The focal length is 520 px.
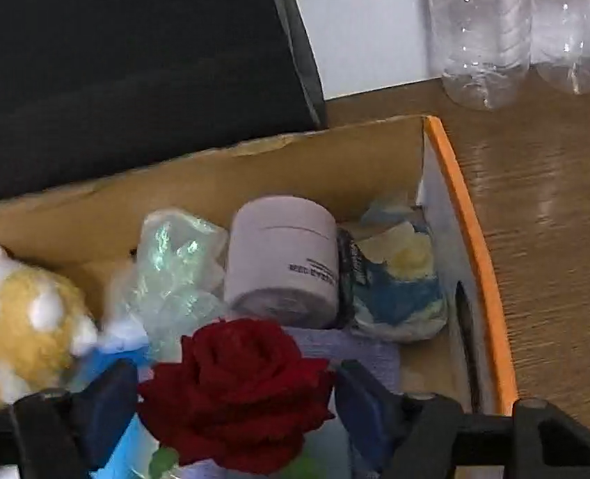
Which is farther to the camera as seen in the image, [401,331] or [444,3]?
[444,3]

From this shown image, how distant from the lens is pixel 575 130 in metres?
0.30

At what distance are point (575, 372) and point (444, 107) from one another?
198 millimetres

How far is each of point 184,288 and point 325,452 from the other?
9.8 centimetres

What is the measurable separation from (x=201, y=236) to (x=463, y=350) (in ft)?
0.45

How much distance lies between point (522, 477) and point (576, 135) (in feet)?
0.97

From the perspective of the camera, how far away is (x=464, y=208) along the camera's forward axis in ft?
0.67

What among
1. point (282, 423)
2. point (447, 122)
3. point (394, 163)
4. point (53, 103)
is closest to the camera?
point (282, 423)

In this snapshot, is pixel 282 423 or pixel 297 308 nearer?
pixel 282 423

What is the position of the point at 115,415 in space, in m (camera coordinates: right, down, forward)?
(-0.039, 0.039, 0.104)

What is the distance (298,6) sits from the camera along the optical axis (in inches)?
12.52

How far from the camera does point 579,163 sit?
28.5 centimetres

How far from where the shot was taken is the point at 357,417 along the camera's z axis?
0.11 m

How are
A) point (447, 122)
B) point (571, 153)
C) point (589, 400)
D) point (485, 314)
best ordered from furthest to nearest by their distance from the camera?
point (447, 122) > point (571, 153) > point (589, 400) > point (485, 314)

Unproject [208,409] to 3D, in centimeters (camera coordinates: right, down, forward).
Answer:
(-2.1, 4.3, 12.5)

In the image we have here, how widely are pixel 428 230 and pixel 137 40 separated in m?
0.17

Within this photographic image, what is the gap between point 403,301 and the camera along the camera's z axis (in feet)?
0.79

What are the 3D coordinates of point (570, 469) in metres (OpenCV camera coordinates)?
(0.042, 0.033, 0.064)

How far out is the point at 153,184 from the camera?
0.27 meters

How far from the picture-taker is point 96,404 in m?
0.10

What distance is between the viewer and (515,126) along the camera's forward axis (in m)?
0.31

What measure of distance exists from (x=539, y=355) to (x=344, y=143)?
14.2 cm

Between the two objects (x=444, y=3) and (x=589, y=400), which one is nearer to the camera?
(x=589, y=400)
